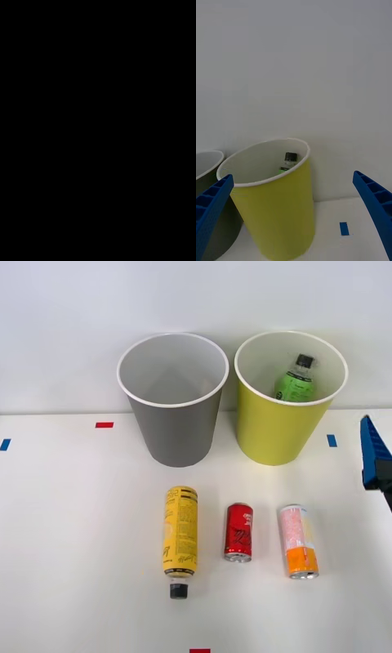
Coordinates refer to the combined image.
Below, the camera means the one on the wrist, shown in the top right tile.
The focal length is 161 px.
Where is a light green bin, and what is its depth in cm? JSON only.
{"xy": [280, 211], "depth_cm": 29.8}
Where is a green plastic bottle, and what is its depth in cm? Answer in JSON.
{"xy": [288, 163], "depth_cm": 43.0}
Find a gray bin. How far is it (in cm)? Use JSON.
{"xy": [227, 228], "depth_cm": 40.5}
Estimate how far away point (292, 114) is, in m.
0.42
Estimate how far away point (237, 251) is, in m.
0.40
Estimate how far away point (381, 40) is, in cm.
35.6
